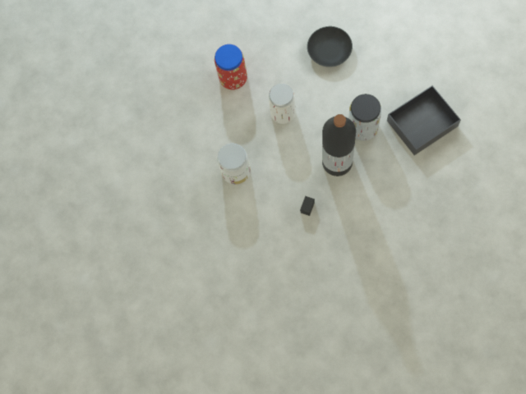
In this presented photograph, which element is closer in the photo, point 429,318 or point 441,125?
point 429,318

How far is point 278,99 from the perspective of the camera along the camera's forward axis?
2.261 m

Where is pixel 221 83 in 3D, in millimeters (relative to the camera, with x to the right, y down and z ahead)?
(-123, -338, 2409)

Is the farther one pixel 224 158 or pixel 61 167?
pixel 61 167

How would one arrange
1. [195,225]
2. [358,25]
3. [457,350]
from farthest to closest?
[358,25] > [195,225] > [457,350]

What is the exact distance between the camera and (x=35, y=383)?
7.210 feet

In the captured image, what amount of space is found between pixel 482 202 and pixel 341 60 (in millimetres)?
587

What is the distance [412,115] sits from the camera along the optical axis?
2.357 metres

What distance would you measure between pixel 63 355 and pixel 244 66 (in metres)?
0.956

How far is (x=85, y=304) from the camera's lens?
2.254 meters

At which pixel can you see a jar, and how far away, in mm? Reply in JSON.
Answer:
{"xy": [233, 163], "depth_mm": 2219}

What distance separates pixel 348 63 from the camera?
242.3cm

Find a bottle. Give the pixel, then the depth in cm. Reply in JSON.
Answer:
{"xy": [338, 145], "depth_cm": 209.5}

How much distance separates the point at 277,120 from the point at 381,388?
0.807m

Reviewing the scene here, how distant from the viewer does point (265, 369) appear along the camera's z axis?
7.113 ft

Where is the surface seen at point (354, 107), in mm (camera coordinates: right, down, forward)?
(251, -244, 2225)

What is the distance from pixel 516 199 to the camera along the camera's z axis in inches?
89.09

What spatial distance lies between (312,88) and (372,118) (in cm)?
27.0

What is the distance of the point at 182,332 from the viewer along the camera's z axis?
2213mm
